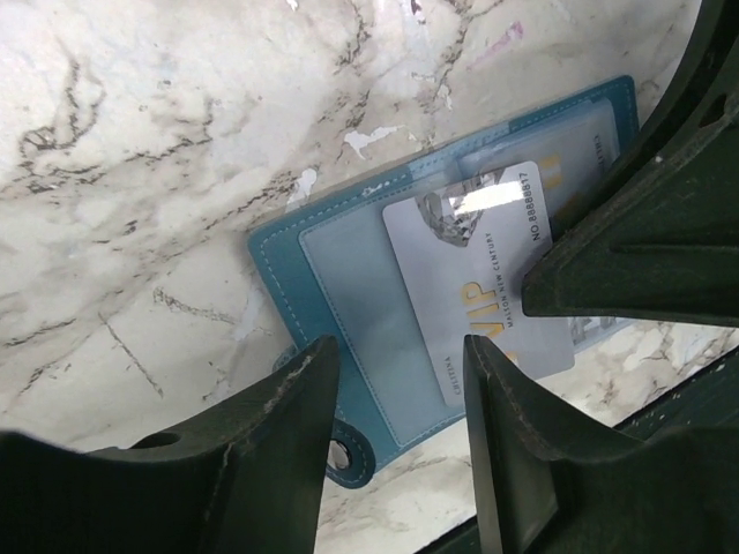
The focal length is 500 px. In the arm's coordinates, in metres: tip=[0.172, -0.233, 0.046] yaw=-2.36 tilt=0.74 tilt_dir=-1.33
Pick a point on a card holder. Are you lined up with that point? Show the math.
Card holder: at (322, 253)
Where the gripper would land if it went straight down: (368, 316)
Error right in the picture ≈ -0.016 m
Error up in the picture ≈ 0.024 m
Picture right, in the arm's axes = (cos(yaw), sin(yaw)) = (cos(-2.36), sin(-2.36)) = (-0.710, -0.704)
Picture up, in the arm's axes = (-sin(yaw), cos(yaw)) = (0.704, -0.710)
Move = error right * picture right + error up * picture up = -0.016 * (-0.710, -0.704) + 0.024 * (0.704, -0.710) = (0.028, -0.006) m
Goal = tip + move = (0.172, -0.233) + (0.028, -0.006) = (0.200, -0.239) m
Length of the move = sqrt(0.028^2 + (-0.006)^2) = 0.029 m
Lined up (within 0.02 m)? 0.029 >= 0.02, so no
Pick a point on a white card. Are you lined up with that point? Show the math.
White card: at (468, 231)
Where the gripper would land if it went straight down: (368, 316)
Error right in the picture ≈ 0.033 m
Error up in the picture ≈ 0.029 m
Picture right, in the arm's axes = (cos(yaw), sin(yaw)) = (cos(-2.36), sin(-2.36)) = (-0.710, -0.704)
Picture up, in the arm's axes = (-sin(yaw), cos(yaw)) = (0.704, -0.710)
Move = error right * picture right + error up * picture up = 0.033 * (-0.710, -0.704) + 0.029 * (0.704, -0.710) = (-0.003, -0.044) m
Goal = tip + move = (0.172, -0.233) + (-0.003, -0.044) = (0.169, -0.277) m
Length of the move = sqrt((-0.003)^2 + (-0.044)^2) = 0.044 m
Lined up (within 0.02 m)? 0.044 >= 0.02, so no
